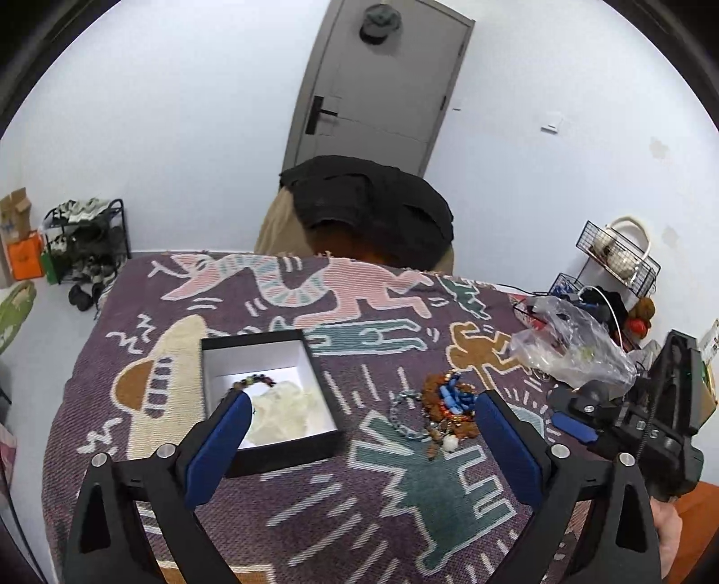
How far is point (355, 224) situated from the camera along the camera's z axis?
0.629 meters

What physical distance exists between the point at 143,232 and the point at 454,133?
2.011 metres

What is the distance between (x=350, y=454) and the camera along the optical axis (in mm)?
241

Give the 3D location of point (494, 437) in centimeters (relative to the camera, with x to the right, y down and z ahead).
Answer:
(5.1, 4.9, 9.1)

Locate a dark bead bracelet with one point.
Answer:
(253, 380)

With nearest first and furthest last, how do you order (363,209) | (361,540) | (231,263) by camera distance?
(361,540) < (231,263) < (363,209)

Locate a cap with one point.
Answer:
(381, 22)

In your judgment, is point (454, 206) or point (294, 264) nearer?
point (294, 264)

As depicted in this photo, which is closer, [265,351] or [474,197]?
[265,351]

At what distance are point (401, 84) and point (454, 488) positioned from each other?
1800 millimetres

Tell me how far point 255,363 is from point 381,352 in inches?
6.44

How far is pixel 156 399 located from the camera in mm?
215

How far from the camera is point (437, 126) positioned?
142.6 cm

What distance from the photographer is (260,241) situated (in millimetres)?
659

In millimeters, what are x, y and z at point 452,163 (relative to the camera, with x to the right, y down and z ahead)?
(520, -854, 1366)

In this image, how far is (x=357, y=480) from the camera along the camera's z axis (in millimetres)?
220

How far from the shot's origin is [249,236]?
1.609 meters

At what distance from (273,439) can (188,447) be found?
0.517 feet

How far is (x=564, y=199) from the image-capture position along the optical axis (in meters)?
0.761
